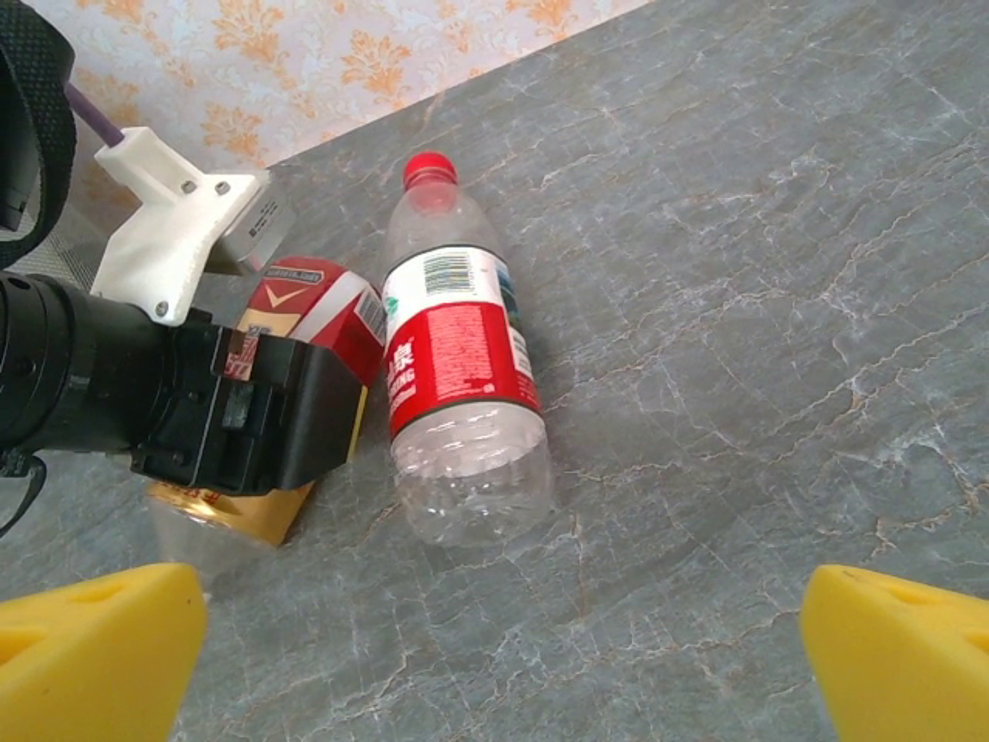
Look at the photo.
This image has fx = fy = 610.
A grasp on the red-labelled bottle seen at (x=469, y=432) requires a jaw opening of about 60 mm.
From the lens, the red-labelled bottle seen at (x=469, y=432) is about 236 mm away.
